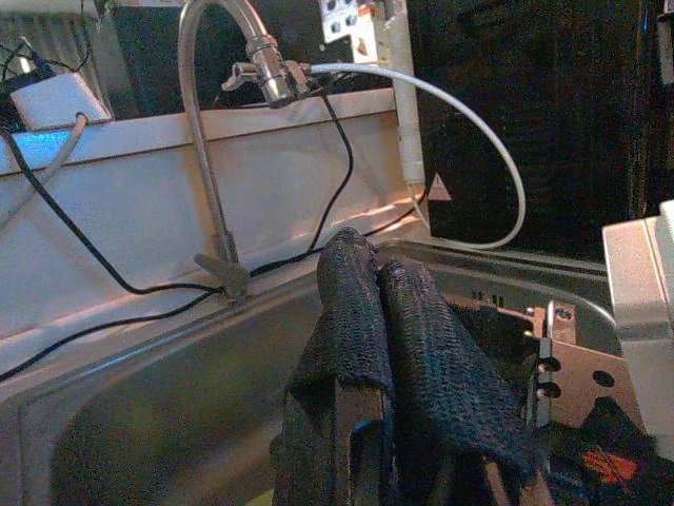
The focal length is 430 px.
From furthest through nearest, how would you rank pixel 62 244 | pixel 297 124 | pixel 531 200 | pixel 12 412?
pixel 297 124
pixel 531 200
pixel 62 244
pixel 12 412

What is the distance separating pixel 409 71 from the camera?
610 millimetres

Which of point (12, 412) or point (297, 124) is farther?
point (297, 124)

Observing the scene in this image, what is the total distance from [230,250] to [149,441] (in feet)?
0.770

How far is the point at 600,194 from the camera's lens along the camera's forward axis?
0.472m

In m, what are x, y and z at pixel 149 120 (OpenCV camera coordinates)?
(-0.222, -0.159, 0.484)

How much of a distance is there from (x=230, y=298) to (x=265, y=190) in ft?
0.569

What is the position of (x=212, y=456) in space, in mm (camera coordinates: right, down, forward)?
(-152, 236, 498)

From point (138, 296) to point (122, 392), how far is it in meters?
0.132

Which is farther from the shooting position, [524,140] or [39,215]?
[524,140]

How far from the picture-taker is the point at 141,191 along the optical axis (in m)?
0.505

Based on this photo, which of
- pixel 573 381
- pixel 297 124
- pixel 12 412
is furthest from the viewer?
pixel 297 124

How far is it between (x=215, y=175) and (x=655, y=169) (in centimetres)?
52.0

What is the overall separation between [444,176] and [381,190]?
183 mm

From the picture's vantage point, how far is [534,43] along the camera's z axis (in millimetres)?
469

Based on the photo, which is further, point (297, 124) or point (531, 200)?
point (297, 124)

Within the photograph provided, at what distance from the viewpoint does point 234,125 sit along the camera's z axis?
551mm

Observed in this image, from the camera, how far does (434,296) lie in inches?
3.12

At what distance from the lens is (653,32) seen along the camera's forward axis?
1.321 feet

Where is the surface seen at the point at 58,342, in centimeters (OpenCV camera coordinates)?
(-32.1, 9.6, 47.5)

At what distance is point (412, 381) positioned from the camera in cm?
6.2

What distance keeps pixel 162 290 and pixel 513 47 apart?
51.8 cm

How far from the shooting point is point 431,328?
0.069 meters
